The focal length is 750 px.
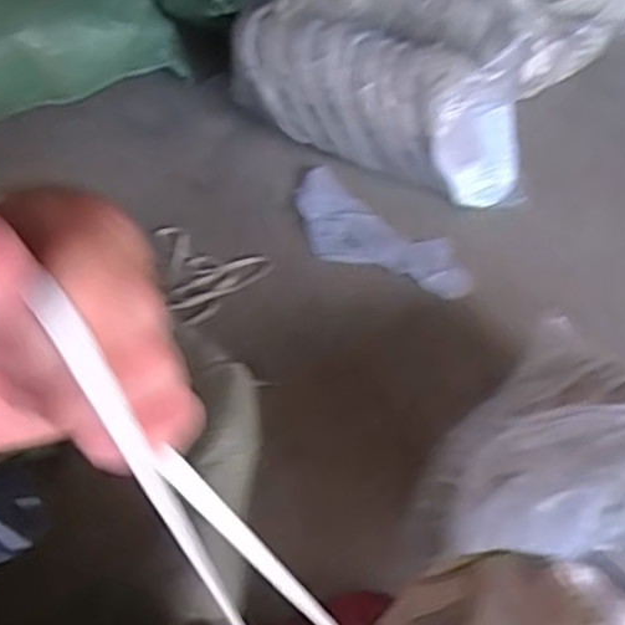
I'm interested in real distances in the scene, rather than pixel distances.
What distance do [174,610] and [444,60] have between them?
0.809 m

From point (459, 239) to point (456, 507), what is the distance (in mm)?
495

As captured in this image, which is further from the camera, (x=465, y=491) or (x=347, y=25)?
(x=347, y=25)

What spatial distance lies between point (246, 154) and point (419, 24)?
370mm

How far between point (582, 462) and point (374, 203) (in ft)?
1.884

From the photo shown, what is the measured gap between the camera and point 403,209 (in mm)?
1143

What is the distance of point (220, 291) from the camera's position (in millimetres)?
1077

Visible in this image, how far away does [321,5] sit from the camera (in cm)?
111.3

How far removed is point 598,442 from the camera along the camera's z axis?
70.8 centimetres

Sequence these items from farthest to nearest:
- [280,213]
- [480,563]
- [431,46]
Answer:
[280,213], [431,46], [480,563]

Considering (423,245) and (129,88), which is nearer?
(423,245)

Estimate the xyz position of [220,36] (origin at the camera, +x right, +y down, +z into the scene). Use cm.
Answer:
(-17.4, -52.2, 137.5)

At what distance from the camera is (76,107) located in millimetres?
1338

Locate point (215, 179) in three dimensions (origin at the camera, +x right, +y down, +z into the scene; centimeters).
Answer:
(-17.1, -23.4, 129.6)

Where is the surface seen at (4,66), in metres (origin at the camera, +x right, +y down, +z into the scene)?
(-0.516, -0.412, 1.198)

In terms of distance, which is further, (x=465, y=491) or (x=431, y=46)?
(x=431, y=46)

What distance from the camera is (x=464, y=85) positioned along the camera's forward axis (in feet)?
3.430

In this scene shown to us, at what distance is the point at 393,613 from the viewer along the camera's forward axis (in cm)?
41.2

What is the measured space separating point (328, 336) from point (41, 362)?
0.856 metres

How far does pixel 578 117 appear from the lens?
4.332 feet

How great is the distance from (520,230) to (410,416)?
1.212ft

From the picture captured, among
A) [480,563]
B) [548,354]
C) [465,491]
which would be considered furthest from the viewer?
[548,354]

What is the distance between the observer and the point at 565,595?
40.5 centimetres
